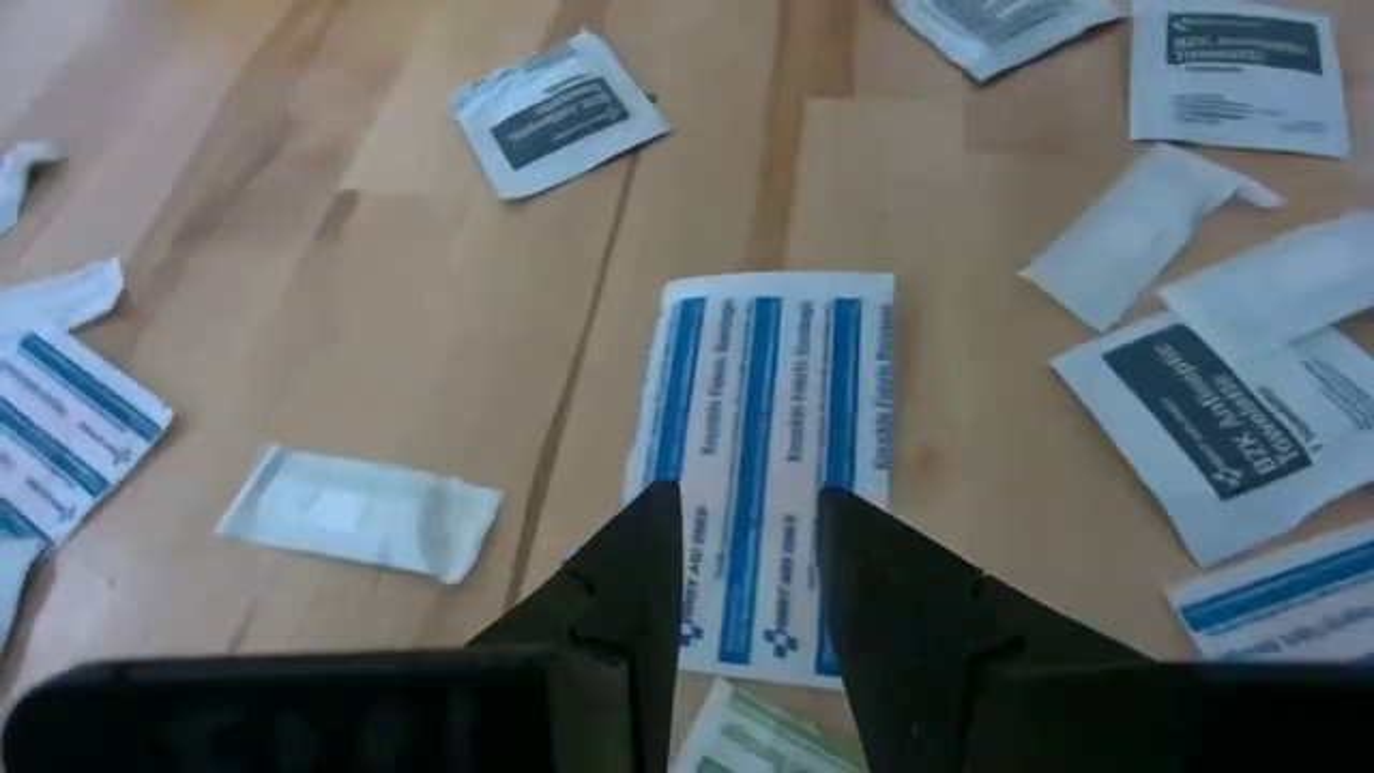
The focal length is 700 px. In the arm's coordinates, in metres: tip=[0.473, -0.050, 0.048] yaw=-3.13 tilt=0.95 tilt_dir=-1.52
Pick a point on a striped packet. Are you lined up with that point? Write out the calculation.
Striped packet: at (765, 469)
Going straight down, the gripper lands at: (756, 578)
Offset right in the picture ≈ 0.003 m
Offset up in the picture ≈ 0.022 m
Picture right, in the arm's axes = (cos(yaw), sin(yaw)) = (cos(-3.13), sin(-3.13)) = (-1.000, -0.012)
Picture up, in the arm's axes = (-sin(yaw), cos(yaw)) = (0.012, -1.000)
Move = offset right × picture right + offset up × picture up = 0.003 × (-1.000, -0.012) + 0.022 × (0.012, -1.000) = (-0.003, -0.022) m
Target = tip + move = (0.473, -0.050) + (-0.003, -0.022) = (0.470, -0.072) m
Distance to move = √((-0.003)² + (-0.022)²) = 0.022 m
Lined up (within 0.02 m)? 0.022 ≥ 0.02, so no
